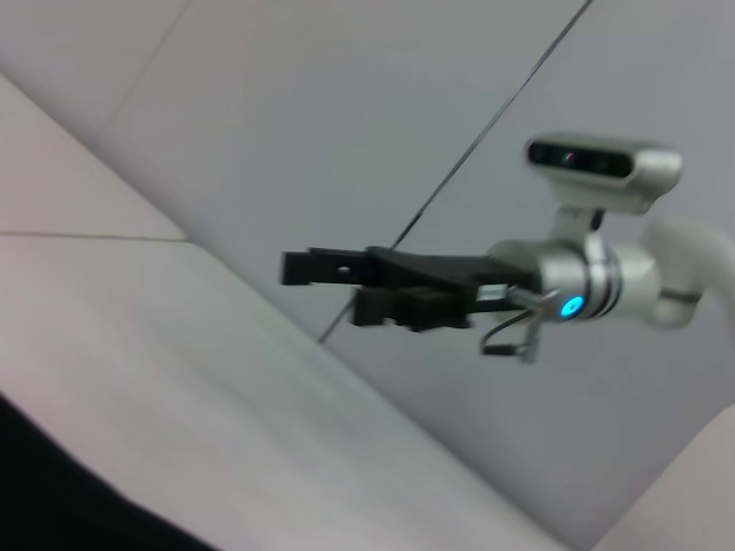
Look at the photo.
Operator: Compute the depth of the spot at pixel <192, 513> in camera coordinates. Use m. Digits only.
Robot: 0.404
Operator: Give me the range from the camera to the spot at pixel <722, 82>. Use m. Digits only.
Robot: 0.739
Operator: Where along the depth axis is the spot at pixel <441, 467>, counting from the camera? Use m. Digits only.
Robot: 0.755
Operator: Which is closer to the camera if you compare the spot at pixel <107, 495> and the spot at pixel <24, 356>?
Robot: spot at pixel <107, 495>
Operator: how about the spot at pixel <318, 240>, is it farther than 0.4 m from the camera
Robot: yes
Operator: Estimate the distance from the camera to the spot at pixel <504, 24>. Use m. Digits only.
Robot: 0.780
